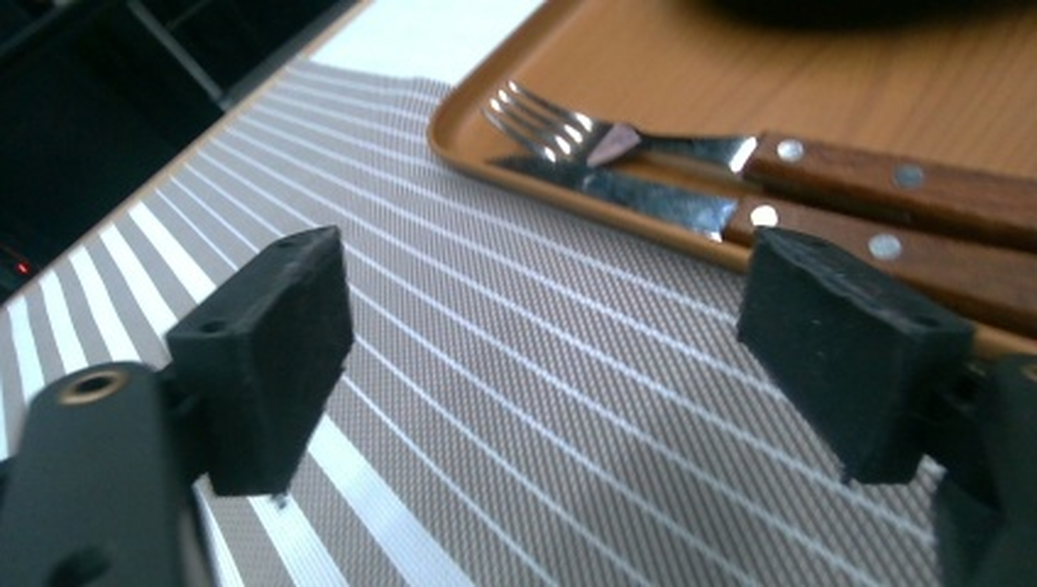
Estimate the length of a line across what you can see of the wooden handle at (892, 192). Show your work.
Actual size ≈ 1.5 cm
Endpoints: (888, 220), (899, 157)
Apparent size = √((899 − 888)² + (220 − 157)²) = 64 px
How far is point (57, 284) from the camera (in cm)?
33.0
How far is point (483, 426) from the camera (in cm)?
14.6
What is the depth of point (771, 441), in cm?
11.5
